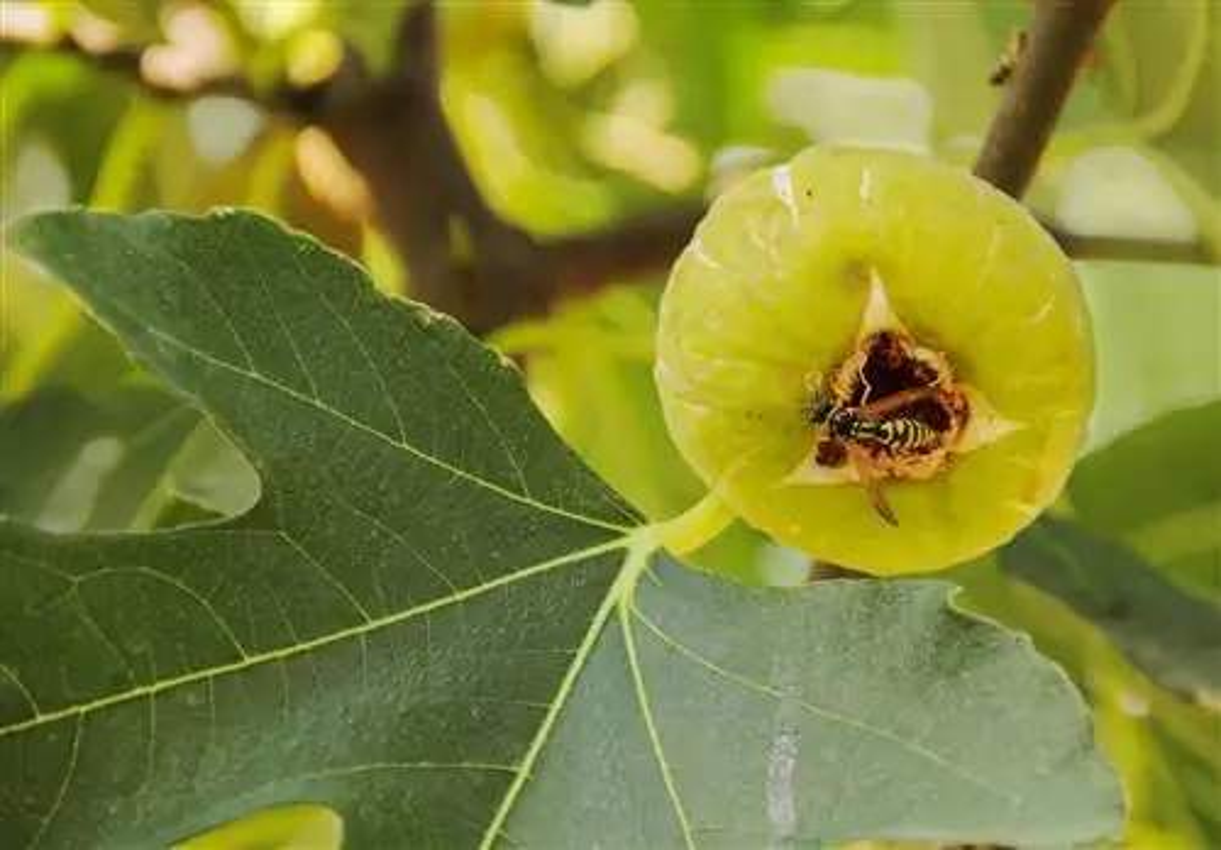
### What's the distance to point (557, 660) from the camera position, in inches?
15.0in

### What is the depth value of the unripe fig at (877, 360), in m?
0.372m

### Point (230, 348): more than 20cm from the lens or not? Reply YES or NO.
YES

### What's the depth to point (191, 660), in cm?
37.3cm

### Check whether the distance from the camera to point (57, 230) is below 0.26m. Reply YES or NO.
NO

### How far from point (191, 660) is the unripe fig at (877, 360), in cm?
8.1cm

